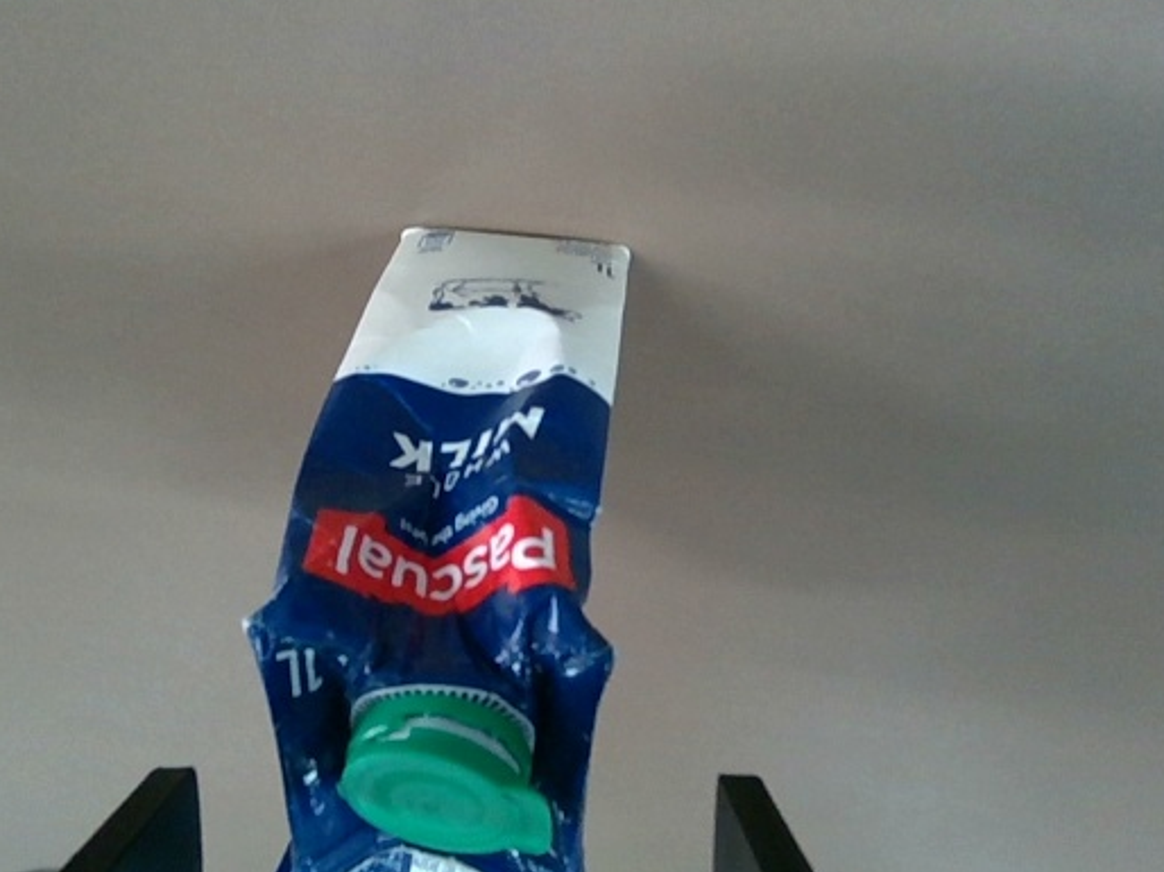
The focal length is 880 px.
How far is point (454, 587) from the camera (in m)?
0.151
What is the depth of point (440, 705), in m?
0.134
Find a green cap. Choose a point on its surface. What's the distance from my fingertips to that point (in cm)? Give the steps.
Where the fingertips would meet: pixel (466, 796), depth ≈ 16.4 cm
Green cap: pixel (440, 757), depth ≈ 13.0 cm
Forward = object depth − fingertip depth = 13.0 − 16.4 = -3.4 cm
Right of the fingertips ≈ -0.2 cm
Down from the fingertips ≈ -1.8 cm
Distance = √(forward² + right² + down²) = √((-3.4)² + (-0.2)² + (-1.8)²) = 3.9 cm
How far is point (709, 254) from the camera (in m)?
0.281
